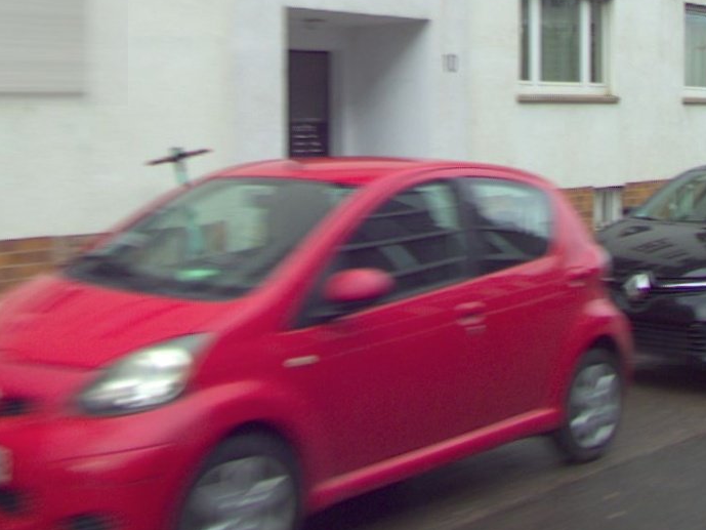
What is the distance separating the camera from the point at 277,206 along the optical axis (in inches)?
215

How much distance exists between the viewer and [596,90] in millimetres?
13729

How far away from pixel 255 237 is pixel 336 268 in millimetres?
1525

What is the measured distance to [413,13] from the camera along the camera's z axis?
35.4ft

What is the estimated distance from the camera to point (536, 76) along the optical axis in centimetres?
1287

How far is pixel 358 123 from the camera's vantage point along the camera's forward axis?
1195 cm

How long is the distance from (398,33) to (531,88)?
218 cm

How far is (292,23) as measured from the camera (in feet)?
36.4

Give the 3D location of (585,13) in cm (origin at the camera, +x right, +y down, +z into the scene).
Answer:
(304, -319, 1347)

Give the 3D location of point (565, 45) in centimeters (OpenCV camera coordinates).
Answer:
(280, -282, 1368)

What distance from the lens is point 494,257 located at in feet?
15.6

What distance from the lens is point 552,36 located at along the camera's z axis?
44.1 feet

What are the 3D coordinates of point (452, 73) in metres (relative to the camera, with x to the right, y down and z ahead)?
(1.09, -2.06, 11.34)

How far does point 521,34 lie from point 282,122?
4062mm

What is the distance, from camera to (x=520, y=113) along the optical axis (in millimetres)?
12404
